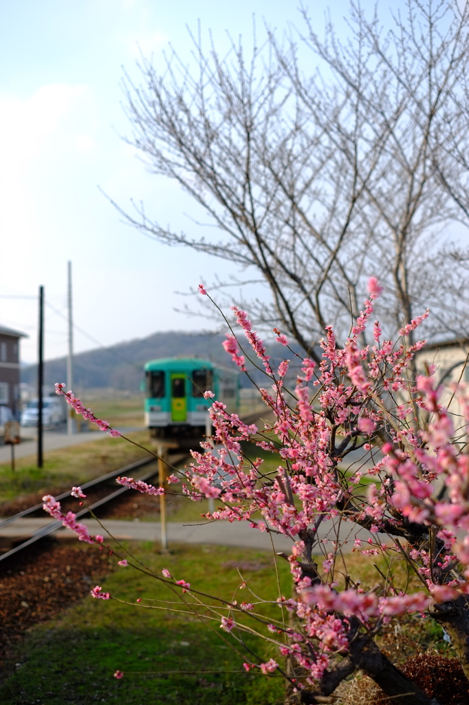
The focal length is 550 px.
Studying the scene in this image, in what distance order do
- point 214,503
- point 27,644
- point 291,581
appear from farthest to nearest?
1. point 214,503
2. point 291,581
3. point 27,644

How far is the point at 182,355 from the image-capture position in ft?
68.3

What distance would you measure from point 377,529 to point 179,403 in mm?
16647

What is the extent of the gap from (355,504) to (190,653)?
3.11 m

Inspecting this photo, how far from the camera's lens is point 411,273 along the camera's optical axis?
30.6ft

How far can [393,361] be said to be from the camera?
3547 mm

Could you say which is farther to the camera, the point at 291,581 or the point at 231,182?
the point at 291,581

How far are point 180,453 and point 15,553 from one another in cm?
1255

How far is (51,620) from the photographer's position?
6125 millimetres

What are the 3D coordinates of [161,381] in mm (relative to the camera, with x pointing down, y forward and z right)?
(1010, 19453, -2593)

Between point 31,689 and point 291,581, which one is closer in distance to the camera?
point 31,689

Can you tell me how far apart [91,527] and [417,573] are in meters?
8.29

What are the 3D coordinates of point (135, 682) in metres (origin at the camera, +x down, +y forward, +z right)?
(2.89, 4.82, -0.87)

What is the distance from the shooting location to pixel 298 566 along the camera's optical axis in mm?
2621

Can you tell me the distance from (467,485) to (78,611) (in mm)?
6116

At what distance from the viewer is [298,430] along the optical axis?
9.54 feet

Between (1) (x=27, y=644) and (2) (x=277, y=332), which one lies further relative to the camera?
(1) (x=27, y=644)

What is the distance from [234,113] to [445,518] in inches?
214

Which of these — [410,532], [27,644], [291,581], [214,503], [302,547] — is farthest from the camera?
[214,503]

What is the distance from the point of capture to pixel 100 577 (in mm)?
7512

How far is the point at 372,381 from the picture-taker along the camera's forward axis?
9.66ft

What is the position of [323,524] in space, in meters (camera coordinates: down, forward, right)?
(2.80, 8.95, 1.45)

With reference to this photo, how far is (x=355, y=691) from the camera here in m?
3.69
